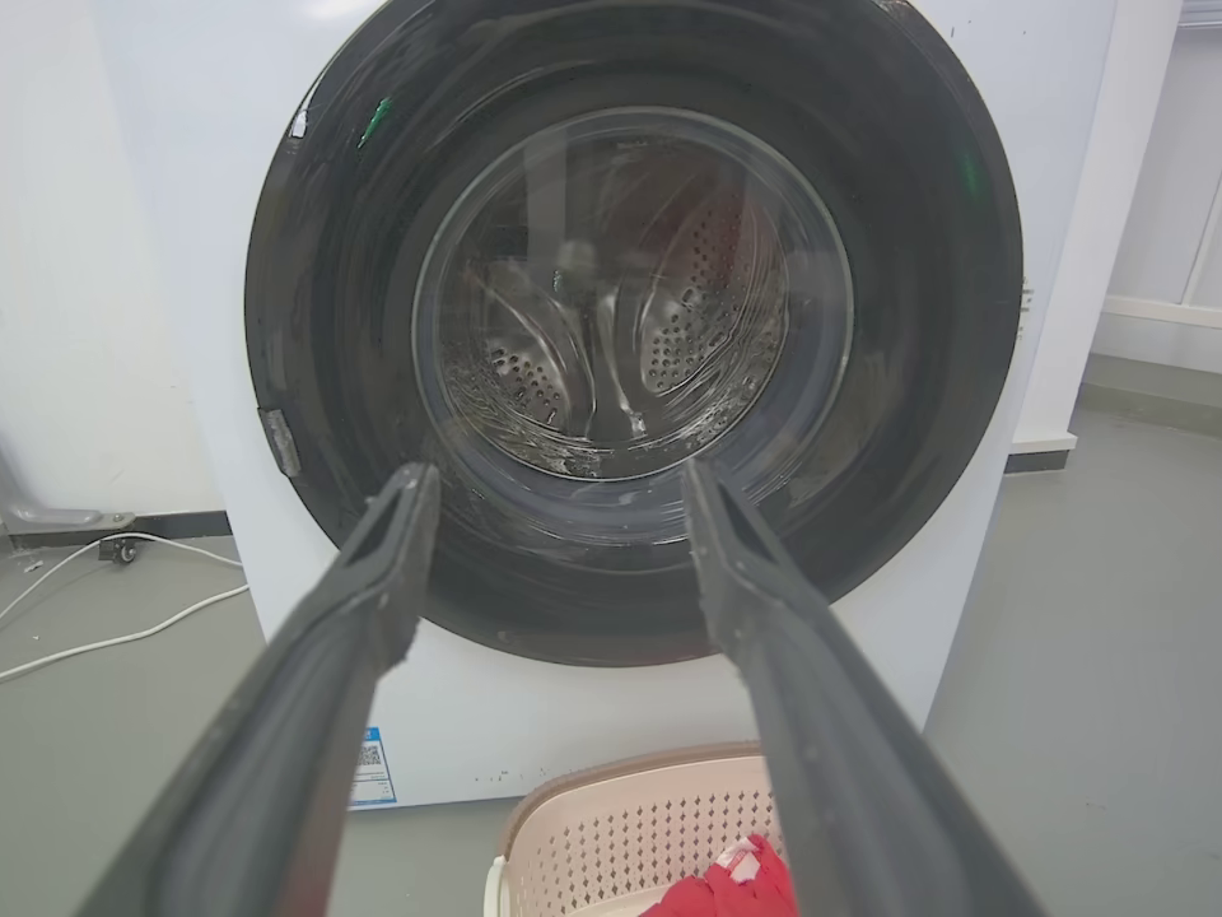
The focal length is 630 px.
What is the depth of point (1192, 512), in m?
1.079
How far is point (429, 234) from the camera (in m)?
0.405
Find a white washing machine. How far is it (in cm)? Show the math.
Location: (609, 240)
Edge pixels: (196, 403), (1018, 403)
Apparent size = 1018 - 196 = 822 px
Real size ~ 60.7 cm
Distance from the camera = focal length * real size / apparent size = 630 * 60.7 / 822 = 46.5 cm
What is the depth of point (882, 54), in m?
0.334
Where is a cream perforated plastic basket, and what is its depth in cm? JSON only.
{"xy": [625, 825], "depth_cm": 54.0}
